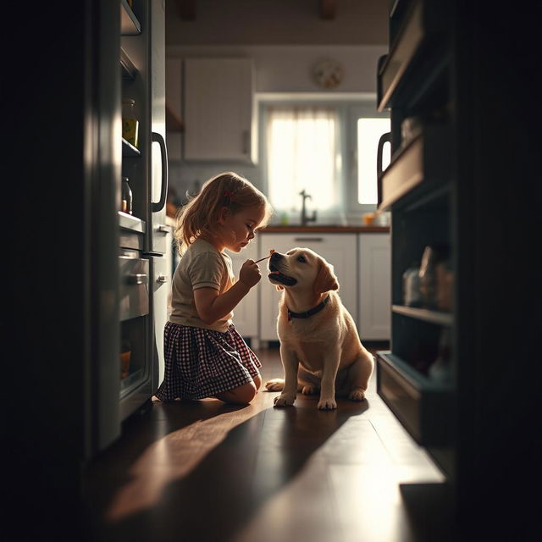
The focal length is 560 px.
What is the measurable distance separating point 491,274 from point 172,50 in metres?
4.65

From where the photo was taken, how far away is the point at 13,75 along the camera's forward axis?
3.94 ft

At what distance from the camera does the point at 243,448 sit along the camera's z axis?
165cm

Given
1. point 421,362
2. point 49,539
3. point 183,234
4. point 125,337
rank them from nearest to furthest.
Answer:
point 49,539 < point 421,362 < point 125,337 < point 183,234

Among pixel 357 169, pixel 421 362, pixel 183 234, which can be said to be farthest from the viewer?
pixel 357 169

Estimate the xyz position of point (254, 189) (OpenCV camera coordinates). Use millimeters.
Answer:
(-73, -361, 2471)

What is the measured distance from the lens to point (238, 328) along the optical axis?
4.45 metres

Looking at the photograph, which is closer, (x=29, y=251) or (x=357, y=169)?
(x=29, y=251)

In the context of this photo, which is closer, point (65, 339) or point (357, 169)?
point (65, 339)

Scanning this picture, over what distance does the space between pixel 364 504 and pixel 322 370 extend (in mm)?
1157

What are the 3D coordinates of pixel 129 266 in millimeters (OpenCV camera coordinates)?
(-456, -15, 1796)

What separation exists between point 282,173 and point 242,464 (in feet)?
13.1

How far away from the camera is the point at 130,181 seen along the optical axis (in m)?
2.13

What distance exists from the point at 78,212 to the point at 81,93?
26 cm

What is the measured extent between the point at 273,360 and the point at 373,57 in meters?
3.03

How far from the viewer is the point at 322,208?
17.1ft

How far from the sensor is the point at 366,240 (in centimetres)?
451

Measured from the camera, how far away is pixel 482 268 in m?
1.06

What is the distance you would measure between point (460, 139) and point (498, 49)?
0.19m

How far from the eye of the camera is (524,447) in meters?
1.07

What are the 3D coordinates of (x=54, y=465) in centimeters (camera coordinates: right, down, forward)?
(-48, 43, 123)

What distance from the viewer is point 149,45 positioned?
213 centimetres
